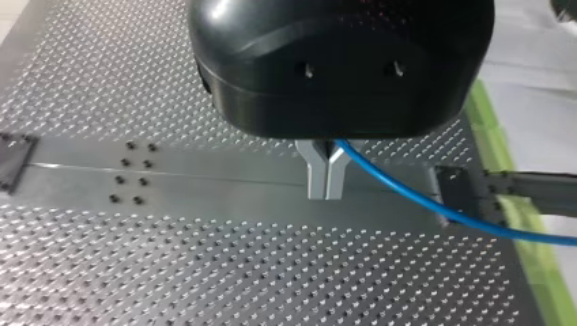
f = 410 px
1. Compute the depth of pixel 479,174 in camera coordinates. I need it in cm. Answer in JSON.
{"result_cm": 63.0}
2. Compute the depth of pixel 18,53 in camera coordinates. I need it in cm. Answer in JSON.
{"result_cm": 67.6}
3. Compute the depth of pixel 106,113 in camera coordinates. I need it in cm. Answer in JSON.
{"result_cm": 62.3}
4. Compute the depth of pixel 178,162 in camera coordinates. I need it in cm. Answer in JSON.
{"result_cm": 58.6}
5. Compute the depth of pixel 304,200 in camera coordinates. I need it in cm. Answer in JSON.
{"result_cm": 57.1}
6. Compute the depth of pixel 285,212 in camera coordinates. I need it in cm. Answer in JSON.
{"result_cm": 55.6}
